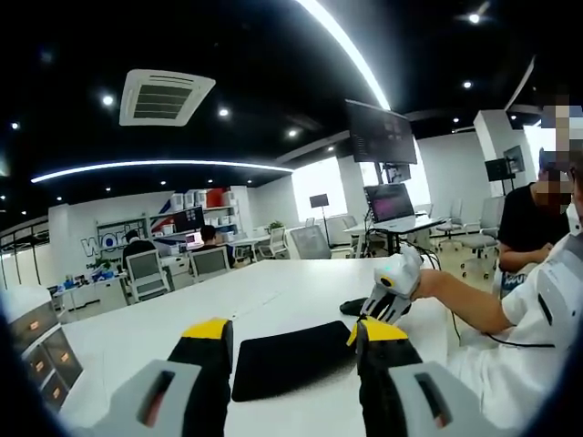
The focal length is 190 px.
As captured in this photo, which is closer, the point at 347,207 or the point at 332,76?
the point at 332,76

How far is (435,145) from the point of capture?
333.2 cm

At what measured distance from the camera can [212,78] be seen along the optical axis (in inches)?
51.36

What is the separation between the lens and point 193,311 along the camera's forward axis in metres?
0.616

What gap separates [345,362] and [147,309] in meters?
0.850

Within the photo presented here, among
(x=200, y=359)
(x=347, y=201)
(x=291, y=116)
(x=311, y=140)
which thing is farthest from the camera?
(x=347, y=201)

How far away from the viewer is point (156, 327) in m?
0.479

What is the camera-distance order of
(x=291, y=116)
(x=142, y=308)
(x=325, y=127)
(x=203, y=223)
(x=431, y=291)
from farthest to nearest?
(x=325, y=127) → (x=291, y=116) → (x=203, y=223) → (x=142, y=308) → (x=431, y=291)

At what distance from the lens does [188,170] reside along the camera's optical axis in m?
4.388

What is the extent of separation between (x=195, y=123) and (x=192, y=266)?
2357 millimetres

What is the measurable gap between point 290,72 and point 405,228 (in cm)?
235.3

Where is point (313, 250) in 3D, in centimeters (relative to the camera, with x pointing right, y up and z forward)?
(20.2, -21.5, 207.4)

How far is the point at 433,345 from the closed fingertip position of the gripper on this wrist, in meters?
0.337

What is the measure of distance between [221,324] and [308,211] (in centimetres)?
584.9

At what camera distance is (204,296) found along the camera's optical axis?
793mm

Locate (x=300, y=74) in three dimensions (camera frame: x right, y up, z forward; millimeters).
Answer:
(65, 2063, 1902)

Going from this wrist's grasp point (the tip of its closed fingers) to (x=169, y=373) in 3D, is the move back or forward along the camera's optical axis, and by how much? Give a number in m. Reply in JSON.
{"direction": "back", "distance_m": 0.079}

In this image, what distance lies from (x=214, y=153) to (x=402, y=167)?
3.951m

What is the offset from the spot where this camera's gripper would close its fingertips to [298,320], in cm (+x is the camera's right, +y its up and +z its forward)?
(1.1, -19.7, 37.1)

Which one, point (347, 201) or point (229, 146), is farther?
point (347, 201)

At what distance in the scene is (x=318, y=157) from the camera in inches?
209.85

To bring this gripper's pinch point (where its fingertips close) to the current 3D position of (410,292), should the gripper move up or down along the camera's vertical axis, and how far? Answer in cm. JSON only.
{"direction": "down", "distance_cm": 5.4}

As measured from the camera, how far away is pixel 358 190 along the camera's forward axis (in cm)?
494.4

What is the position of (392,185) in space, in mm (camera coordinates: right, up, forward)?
(601, 284, 1061)

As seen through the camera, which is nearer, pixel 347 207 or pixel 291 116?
pixel 291 116

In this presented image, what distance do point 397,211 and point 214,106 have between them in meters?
2.820

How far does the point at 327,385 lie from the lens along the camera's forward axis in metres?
0.240
